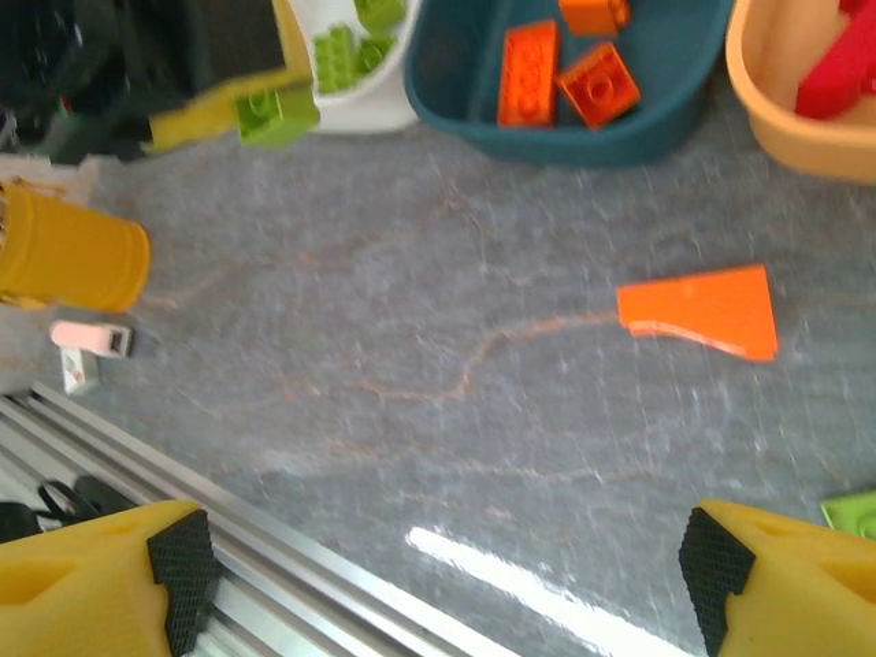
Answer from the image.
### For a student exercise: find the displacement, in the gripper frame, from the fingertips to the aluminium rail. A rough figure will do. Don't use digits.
Left by one hundred thirty-six millimetres; down by two hundred thirty-two millimetres; forward by two hundred twelve millimetres

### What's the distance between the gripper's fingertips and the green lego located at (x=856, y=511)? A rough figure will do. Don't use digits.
Two hundred seventeen millimetres

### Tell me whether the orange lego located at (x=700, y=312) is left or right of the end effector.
Right

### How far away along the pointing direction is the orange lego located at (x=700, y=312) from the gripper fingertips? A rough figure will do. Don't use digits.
One hundred fifty millimetres

